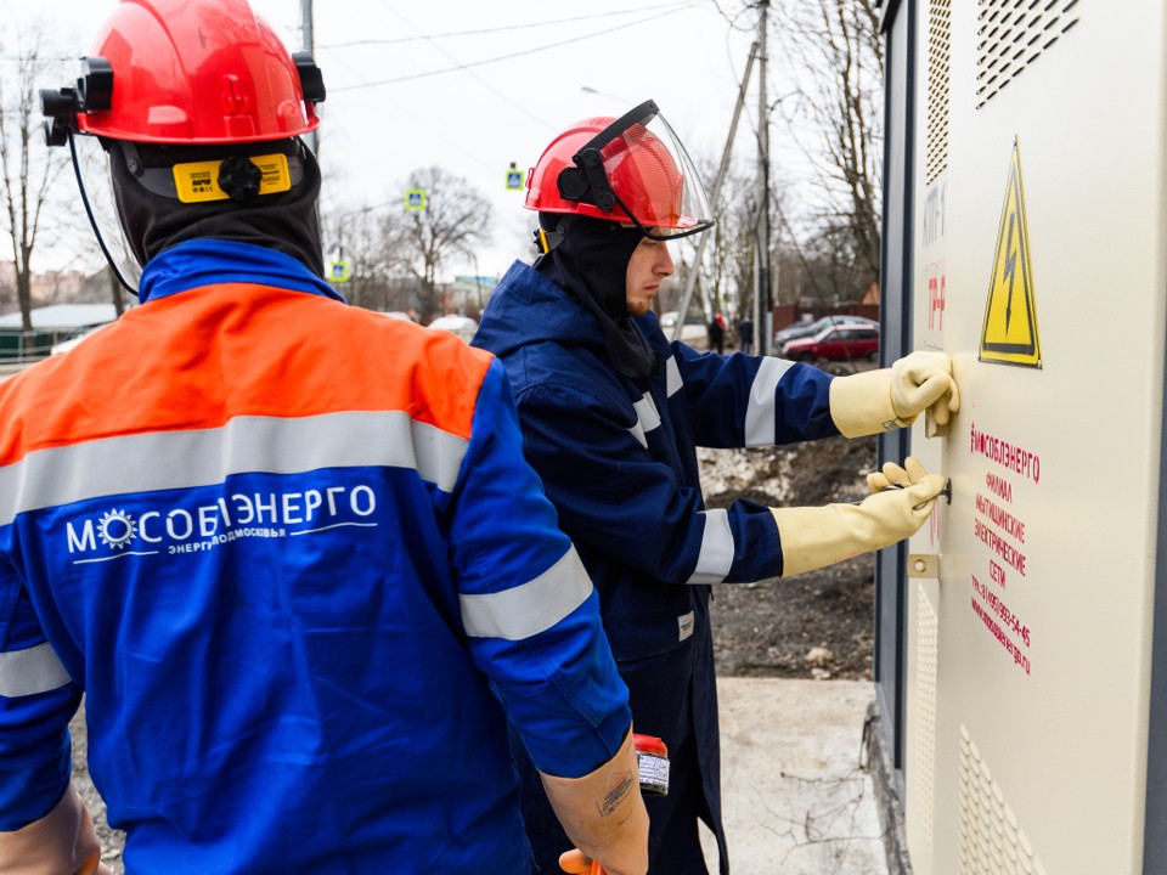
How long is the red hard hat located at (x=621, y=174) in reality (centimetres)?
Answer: 26.4 cm
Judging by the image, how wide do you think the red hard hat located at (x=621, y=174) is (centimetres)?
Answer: 18.3 cm
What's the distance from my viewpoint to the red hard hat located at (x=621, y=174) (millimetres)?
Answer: 2459 mm
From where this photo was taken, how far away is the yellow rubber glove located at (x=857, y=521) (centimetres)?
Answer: 233.3 cm
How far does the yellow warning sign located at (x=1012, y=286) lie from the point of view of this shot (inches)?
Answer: 70.9 in
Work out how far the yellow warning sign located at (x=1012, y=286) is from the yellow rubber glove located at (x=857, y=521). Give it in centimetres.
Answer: 61.4 cm
